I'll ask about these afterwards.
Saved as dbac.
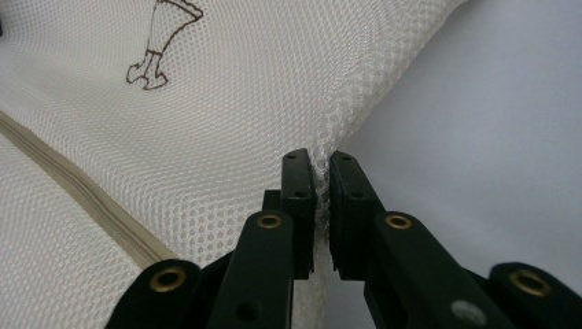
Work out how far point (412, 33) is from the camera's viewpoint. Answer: roughly 12 centimetres
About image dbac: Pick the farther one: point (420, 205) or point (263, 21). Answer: point (263, 21)
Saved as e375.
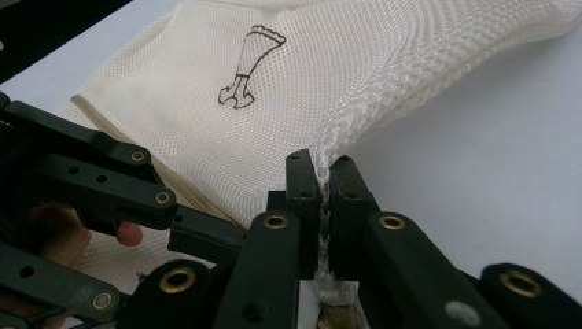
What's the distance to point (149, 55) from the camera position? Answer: roughly 32 centimetres
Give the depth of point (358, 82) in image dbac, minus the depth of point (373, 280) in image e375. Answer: 4 centimetres
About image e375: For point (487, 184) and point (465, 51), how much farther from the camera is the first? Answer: roughly 4 centimetres
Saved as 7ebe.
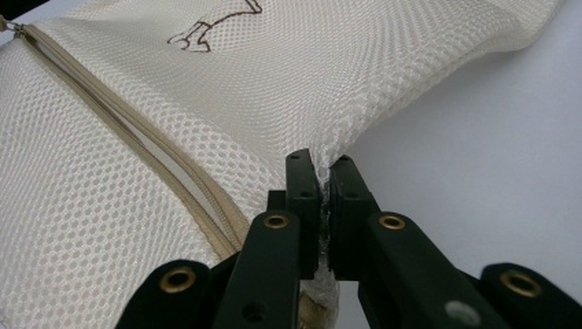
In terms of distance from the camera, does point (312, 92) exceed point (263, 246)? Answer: yes
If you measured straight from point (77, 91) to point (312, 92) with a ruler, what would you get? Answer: roughly 14 centimetres
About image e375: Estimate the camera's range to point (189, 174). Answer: roughly 22 centimetres
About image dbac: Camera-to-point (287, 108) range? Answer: roughly 16 centimetres
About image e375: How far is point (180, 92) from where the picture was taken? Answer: roughly 28 centimetres
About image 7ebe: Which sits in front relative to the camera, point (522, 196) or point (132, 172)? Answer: point (132, 172)
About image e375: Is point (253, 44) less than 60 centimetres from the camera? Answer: yes
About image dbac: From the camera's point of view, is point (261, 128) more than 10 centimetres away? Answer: yes
